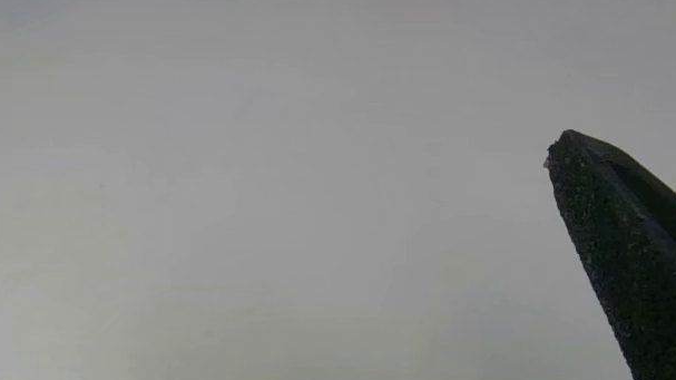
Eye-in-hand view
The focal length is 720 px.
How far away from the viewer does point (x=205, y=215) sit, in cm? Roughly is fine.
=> 30 centimeters
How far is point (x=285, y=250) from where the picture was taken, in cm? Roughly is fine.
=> 29 centimeters
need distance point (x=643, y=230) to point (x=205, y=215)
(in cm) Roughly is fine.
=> 22 centimeters
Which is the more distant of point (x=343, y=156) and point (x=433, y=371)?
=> Point (x=343, y=156)
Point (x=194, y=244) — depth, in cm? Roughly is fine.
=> 29 centimeters
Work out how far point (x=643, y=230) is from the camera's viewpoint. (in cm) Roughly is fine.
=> 10 centimeters
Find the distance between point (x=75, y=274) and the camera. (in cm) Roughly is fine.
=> 27 centimeters
